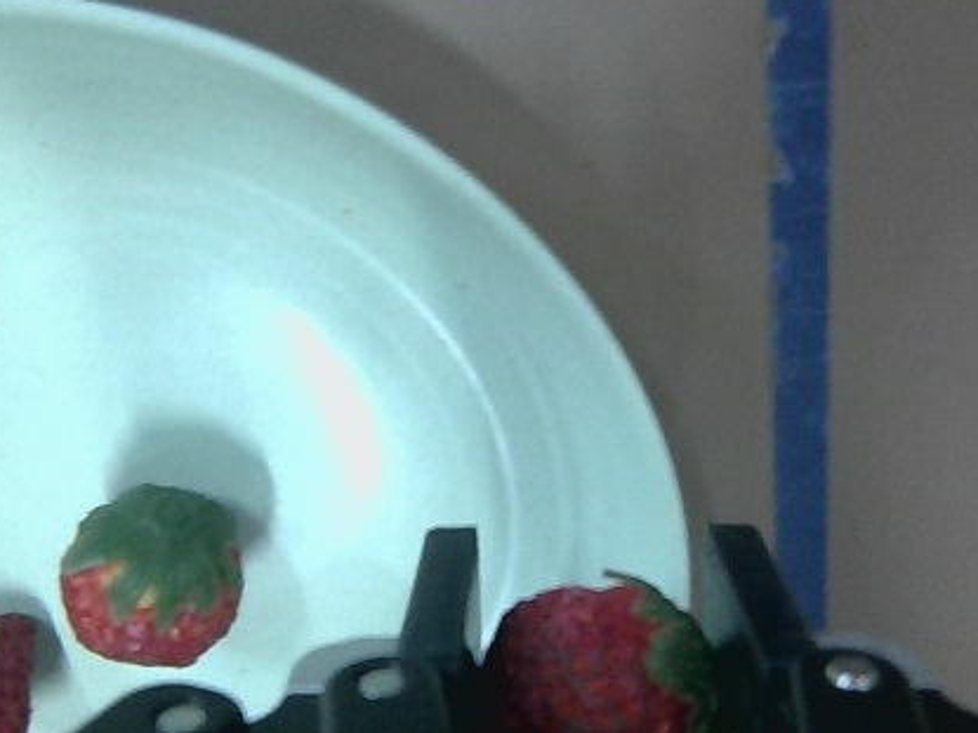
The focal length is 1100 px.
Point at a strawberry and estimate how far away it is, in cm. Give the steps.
Position in the image: (152, 583)
Endpoints: (61, 568), (240, 581)
Span in pixels = sqrt((240 - 61)^2 + (581 - 568)^2) = 179 px
Real span: about 3.3 cm
Depth = focal length * real span / span in pixels = 1100 * 3.3 / 179 = 20.3 cm
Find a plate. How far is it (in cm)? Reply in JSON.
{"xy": [78, 248], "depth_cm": 19.8}
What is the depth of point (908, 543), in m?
0.22
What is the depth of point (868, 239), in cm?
19.3
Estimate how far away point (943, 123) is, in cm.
18.4
